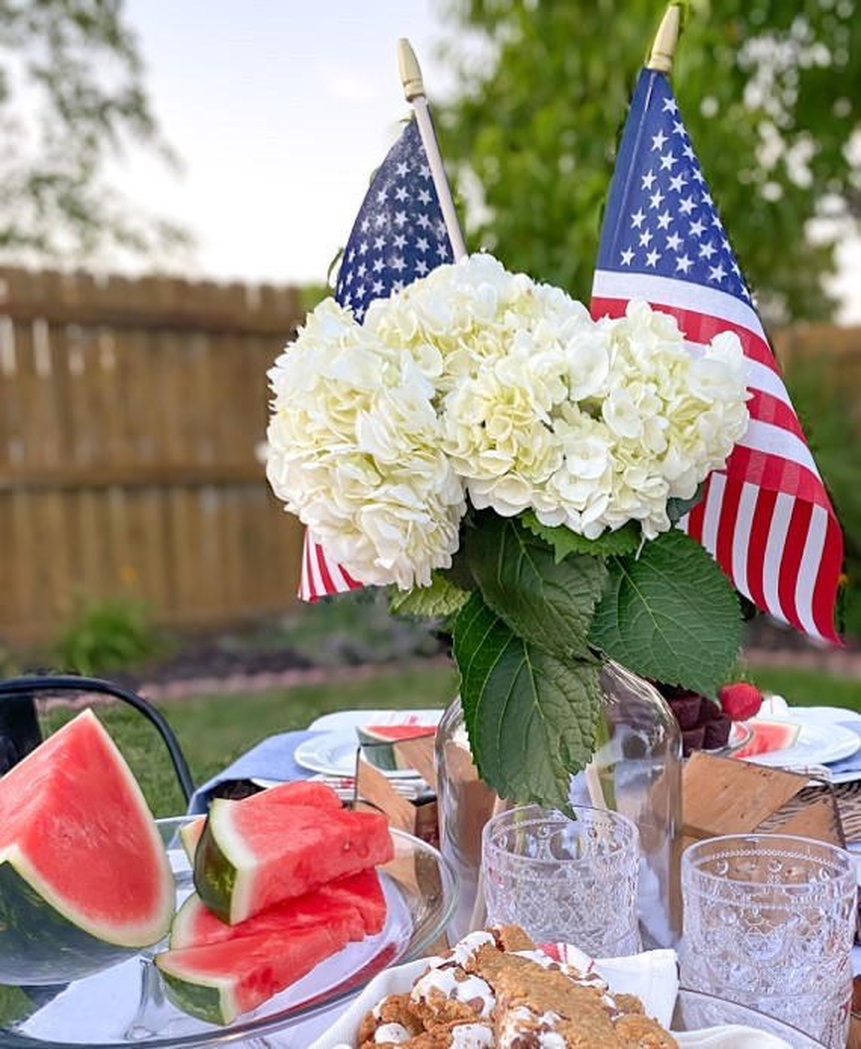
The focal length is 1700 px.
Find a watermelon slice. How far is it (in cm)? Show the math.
Pixel: (289, 913)
Opposite edges: (171, 931), (384, 900)
Apparent span = √((384 - 171)² + (931 - 900)²) = 215 px
Physical span ≈ 12.9 cm
Distance = focal length × physical span / apparent span = 1700 × 12.9 / 215 = 102.0 cm
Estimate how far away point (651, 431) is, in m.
0.993
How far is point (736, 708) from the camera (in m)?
1.331
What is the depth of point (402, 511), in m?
0.979
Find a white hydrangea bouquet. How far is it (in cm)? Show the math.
Pixel: (517, 495)
Opposite edges: (381, 300), (698, 690)
Apparent span = √((698 - 381)² + (690 - 300)²) = 503 px
Physical span ≈ 29.6 cm
Distance = focal length × physical span / apparent span = 1700 × 29.6 / 503 = 100.0 cm
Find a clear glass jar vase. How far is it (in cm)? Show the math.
Pixel: (607, 783)
Opposite edges: (441, 820), (680, 783)
Apparent span = √((680 - 441)² + (820 - 783)²) = 242 px
Physical span ≈ 15.4 cm
Distance = focal length × physical span / apparent span = 1700 × 15.4 / 242 = 108.2 cm
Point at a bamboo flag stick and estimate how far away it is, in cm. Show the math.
Pixel: (429, 142)
Opposite edges: (401, 40), (461, 257)
Apparent span = √((461 - 401)² + (257 - 40)²) = 225 px
Physical span ≈ 16.2 cm
Distance = focal length × physical span / apparent span = 1700 × 16.2 / 225 = 122.4 cm
